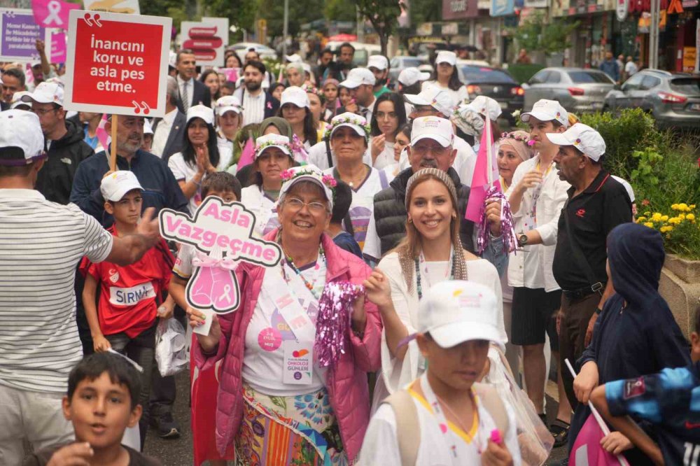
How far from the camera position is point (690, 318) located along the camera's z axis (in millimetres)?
7422

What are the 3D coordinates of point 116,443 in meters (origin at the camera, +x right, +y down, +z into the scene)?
(-0.82, 0.74, 3.42)

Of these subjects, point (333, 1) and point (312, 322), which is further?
point (333, 1)

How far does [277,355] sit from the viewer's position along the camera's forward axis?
4.24 m

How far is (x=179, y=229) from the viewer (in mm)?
4129

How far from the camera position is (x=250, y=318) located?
4281 millimetres

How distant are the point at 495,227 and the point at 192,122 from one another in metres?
3.66

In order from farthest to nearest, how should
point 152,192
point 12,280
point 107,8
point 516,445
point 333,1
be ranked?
point 333,1 → point 107,8 → point 152,192 → point 12,280 → point 516,445

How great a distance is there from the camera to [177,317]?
7449mm

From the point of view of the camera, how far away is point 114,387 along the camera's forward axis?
3455 millimetres

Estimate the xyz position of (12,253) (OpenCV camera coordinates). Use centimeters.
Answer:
(-141, 9, 405)

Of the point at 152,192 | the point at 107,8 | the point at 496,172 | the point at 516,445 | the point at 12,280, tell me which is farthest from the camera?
the point at 107,8

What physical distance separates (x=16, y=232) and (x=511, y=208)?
146 inches

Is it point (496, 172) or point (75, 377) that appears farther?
point (496, 172)

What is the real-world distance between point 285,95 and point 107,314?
3919 mm

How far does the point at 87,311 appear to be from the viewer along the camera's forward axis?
5.81 m

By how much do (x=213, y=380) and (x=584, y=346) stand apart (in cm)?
234

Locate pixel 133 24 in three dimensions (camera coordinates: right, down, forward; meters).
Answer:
(-1.42, -1.37, 6.36)

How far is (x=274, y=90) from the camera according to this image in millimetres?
14461

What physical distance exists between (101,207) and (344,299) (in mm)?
2721

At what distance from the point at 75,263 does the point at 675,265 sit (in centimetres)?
523

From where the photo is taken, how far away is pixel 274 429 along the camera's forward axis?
427 centimetres

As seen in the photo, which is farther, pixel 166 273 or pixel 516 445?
pixel 166 273
